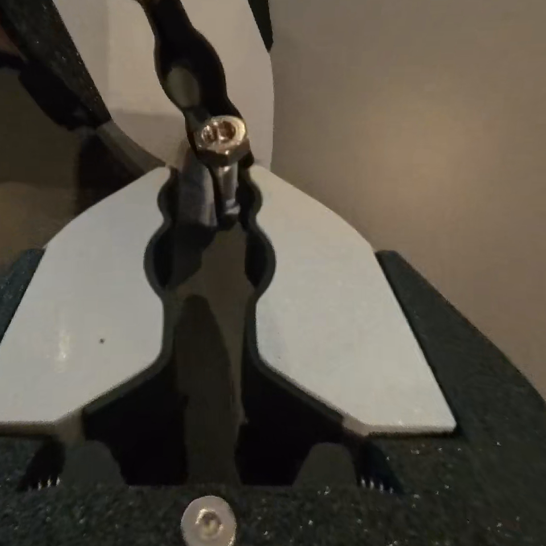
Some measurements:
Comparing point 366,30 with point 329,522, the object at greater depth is point 366,30.
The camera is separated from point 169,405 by 155 millimeters.
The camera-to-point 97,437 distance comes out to 66 millimeters.
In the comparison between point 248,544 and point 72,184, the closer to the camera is point 248,544.
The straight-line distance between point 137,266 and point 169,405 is 82 millimeters.
